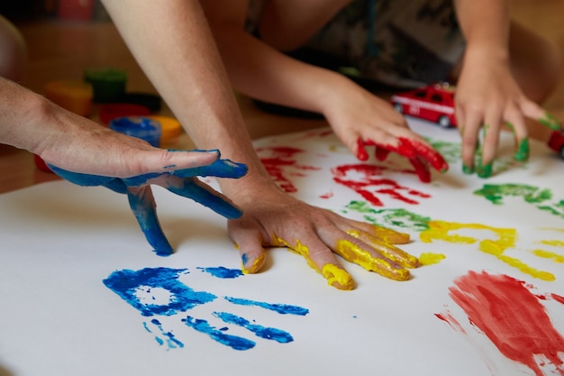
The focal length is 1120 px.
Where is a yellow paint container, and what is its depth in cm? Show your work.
Location: (70, 96)
Opposite edges: (45, 86), (91, 104)
Size in the image = √((91 - 45)² + (104 - 86)²) = 49 px
Physical size ≈ 6.3 cm
Distance = focal length · physical size / size in the image = 1120 · 6.3 / 49 = 144.0 cm
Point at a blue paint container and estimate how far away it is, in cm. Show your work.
Location: (139, 128)
Opposite edges: (111, 121), (159, 134)
Size in the image = √((159 - 111)² + (134 - 121)²) = 50 px
Physical size ≈ 5.9 cm
Distance = focal length · physical size / size in the image = 1120 · 5.9 / 50 = 132.2 cm
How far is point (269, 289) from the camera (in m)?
0.988
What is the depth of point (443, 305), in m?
0.986
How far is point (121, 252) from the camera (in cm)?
102.6
